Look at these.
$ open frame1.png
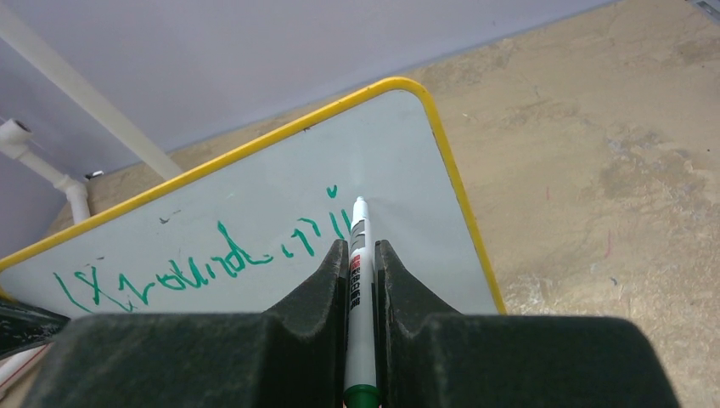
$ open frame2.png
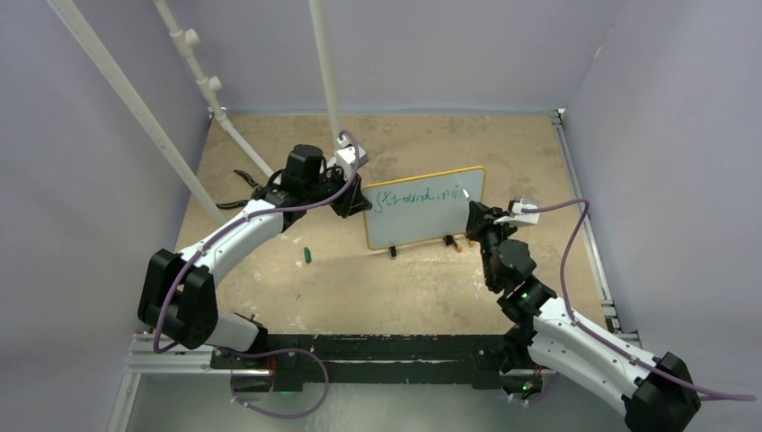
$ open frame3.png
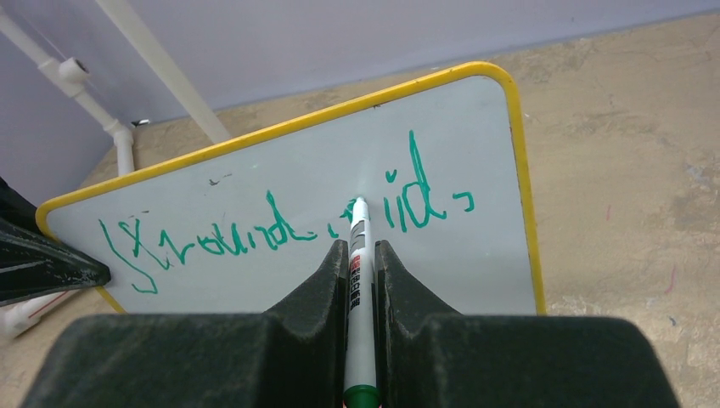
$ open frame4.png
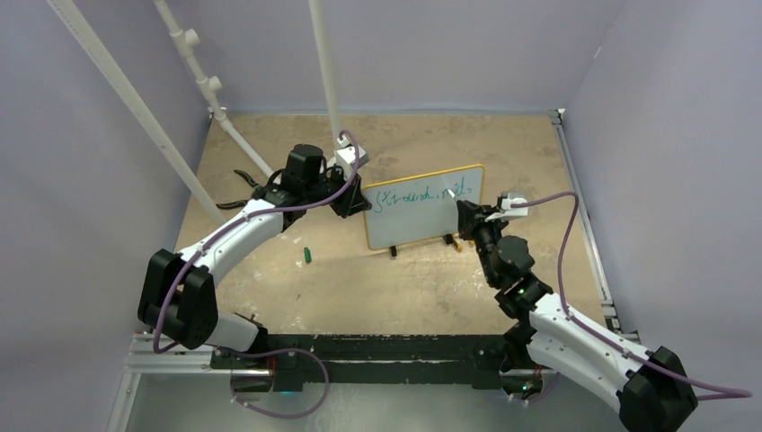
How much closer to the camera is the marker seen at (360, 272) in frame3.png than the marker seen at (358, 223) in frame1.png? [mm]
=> 45 mm
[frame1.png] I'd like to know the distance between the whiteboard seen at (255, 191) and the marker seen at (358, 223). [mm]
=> 73 mm
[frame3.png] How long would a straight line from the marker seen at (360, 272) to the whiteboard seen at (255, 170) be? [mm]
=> 107 mm
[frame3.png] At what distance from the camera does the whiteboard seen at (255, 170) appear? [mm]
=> 206 mm
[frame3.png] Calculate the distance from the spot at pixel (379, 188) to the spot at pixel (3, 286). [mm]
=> 240 mm
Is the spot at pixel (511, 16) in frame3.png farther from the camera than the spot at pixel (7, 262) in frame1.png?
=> Yes
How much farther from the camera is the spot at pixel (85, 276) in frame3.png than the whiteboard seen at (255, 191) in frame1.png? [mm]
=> 32 mm
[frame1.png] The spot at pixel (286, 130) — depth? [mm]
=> 200 mm
